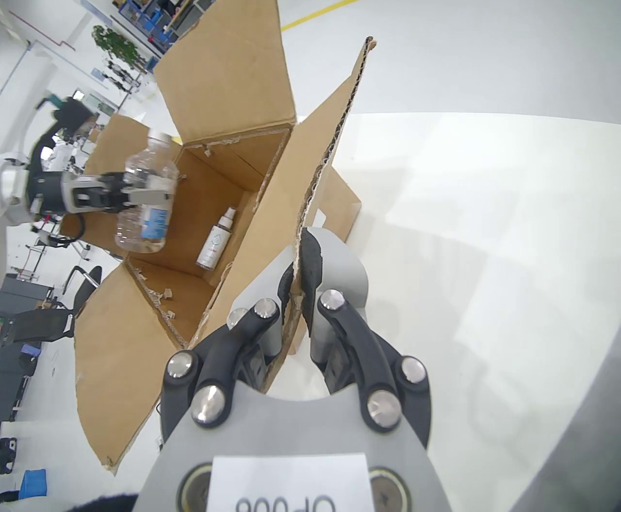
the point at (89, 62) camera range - 472.5 centimetres
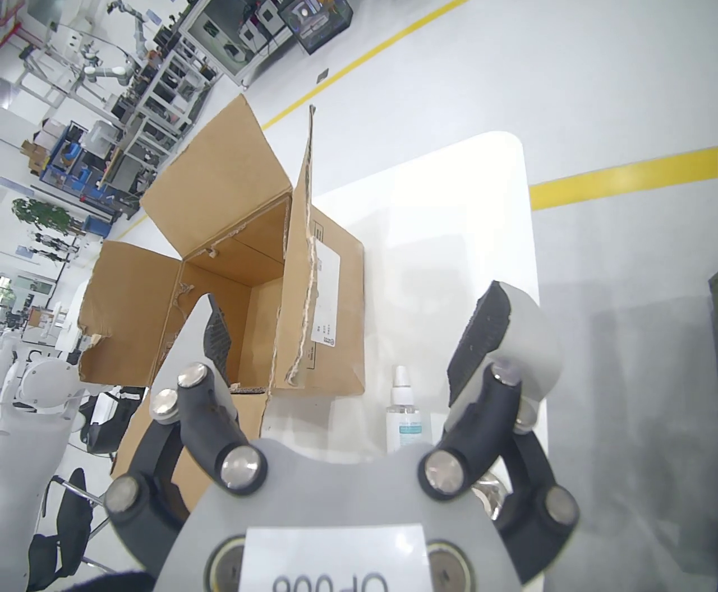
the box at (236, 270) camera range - 52.6 centimetres
